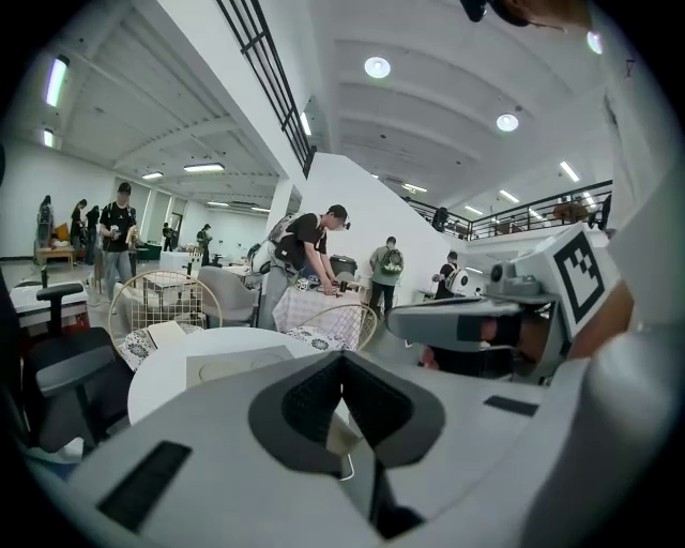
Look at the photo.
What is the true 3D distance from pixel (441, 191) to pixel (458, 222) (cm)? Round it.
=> 230 cm
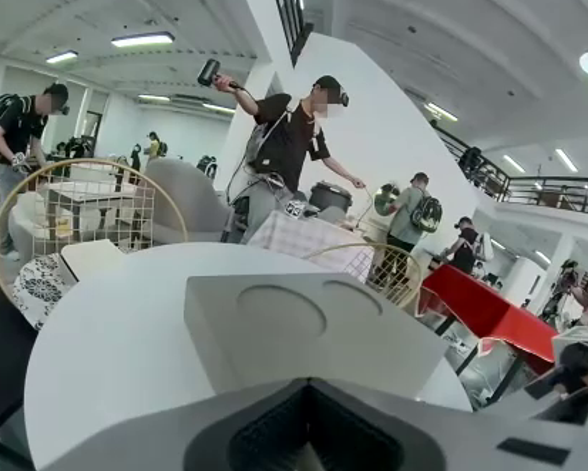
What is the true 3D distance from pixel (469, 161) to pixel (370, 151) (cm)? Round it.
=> 347 cm
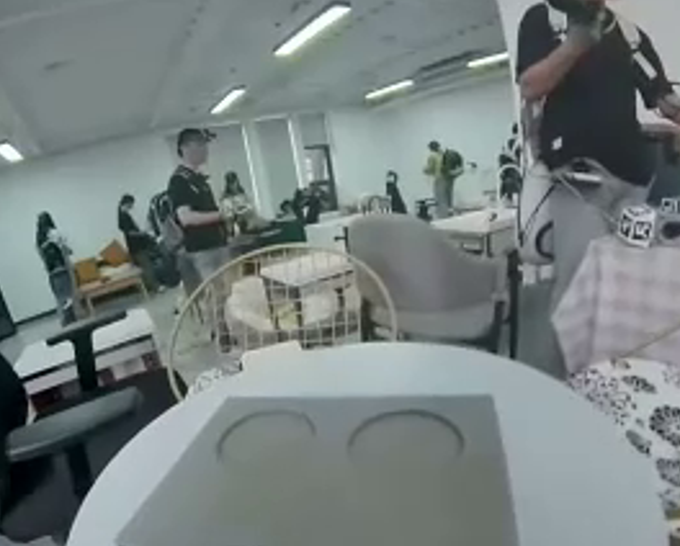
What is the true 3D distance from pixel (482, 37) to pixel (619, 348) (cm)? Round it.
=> 536 cm
